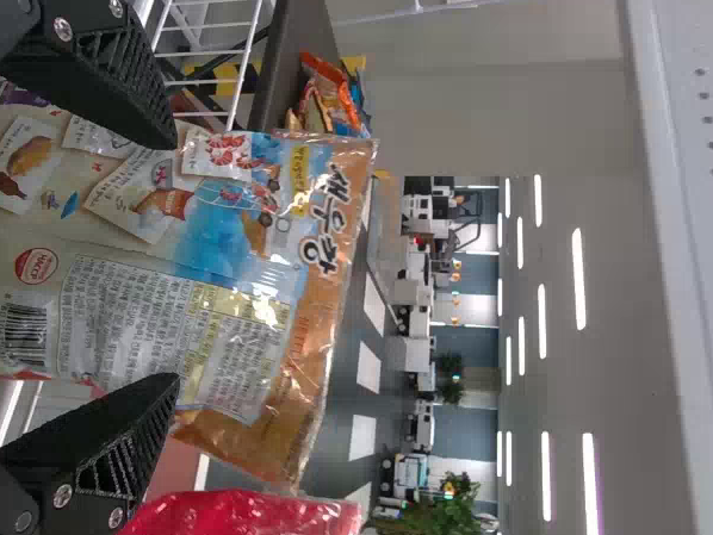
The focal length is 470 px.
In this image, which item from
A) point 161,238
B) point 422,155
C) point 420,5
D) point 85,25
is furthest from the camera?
point 422,155

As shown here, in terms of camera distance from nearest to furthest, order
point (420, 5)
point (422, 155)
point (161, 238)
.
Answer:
point (161, 238) < point (420, 5) < point (422, 155)

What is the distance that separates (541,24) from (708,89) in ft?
5.395

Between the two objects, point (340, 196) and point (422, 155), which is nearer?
point (340, 196)

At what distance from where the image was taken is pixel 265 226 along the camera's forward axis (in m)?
0.204

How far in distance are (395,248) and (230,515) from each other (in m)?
6.281

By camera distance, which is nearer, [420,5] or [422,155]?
[420,5]

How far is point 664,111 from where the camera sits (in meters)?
0.249

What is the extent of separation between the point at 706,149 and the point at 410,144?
1925 millimetres

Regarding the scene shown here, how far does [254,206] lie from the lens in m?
0.205

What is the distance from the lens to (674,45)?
26.2cm

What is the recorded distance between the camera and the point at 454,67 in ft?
5.465

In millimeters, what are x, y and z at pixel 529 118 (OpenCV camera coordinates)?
(688, -593, 1838)

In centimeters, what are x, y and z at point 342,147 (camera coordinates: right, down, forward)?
(-0.7, -6.0, 23.3)

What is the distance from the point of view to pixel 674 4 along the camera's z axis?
0.891ft

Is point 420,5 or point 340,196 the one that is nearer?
point 340,196

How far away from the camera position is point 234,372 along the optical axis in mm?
199

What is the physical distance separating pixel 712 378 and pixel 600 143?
199.0cm

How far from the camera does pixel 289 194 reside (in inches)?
8.37

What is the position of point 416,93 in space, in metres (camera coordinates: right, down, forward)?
(0.235, -0.680, 1.813)

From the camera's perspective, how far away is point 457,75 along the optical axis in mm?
1705

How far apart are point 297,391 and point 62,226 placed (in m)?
0.116

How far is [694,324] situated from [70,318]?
0.871 ft
